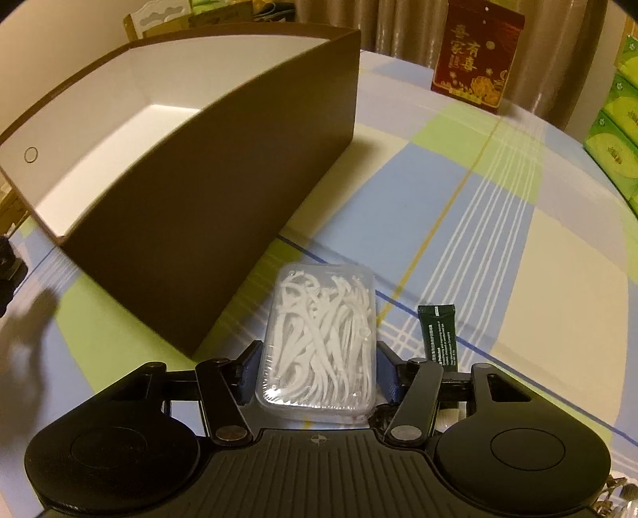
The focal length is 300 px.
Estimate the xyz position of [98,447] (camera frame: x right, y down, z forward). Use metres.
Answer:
(-0.047, 0.036, 0.042)

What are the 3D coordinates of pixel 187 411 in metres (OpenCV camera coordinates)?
(-0.071, 0.073, 0.138)

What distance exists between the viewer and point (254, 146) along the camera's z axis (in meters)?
0.137

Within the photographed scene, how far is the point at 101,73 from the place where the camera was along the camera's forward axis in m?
0.247

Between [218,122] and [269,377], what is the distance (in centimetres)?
10.9

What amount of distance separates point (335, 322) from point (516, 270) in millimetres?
161

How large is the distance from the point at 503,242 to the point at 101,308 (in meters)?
0.321

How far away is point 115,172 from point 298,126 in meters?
0.242

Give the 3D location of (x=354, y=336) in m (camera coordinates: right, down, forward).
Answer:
(0.016, 0.027, 0.132)

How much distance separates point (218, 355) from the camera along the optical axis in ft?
0.547

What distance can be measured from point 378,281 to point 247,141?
118mm

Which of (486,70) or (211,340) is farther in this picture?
(486,70)

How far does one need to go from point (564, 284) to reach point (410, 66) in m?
0.444

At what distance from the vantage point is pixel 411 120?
303 mm

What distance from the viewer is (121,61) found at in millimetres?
263

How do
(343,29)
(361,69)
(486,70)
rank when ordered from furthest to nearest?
(361,69) > (486,70) > (343,29)

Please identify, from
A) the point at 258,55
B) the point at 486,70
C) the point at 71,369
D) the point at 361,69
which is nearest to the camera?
the point at 71,369

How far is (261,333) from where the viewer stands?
17.5 cm

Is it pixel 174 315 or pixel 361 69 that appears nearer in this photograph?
pixel 174 315

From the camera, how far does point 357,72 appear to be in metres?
0.205

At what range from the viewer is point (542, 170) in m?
0.268

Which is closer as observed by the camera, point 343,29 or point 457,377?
point 457,377

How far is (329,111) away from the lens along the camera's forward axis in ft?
0.641
